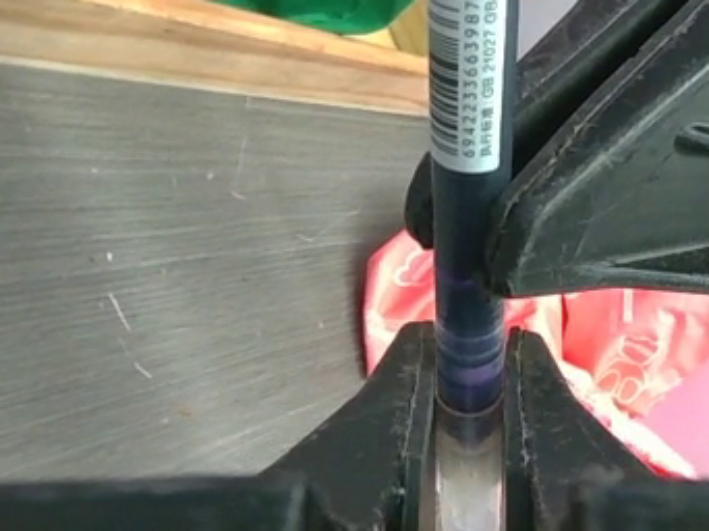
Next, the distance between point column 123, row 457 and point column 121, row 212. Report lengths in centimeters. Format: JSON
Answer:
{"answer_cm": 11.0}
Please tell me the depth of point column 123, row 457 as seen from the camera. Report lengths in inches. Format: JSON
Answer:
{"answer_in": 12.7}
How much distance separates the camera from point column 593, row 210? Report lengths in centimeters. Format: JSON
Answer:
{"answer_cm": 10.2}
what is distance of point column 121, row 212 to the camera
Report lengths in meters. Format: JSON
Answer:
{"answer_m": 0.375}
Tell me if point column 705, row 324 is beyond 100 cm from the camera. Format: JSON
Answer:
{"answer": false}
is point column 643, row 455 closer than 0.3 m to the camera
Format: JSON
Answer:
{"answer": false}
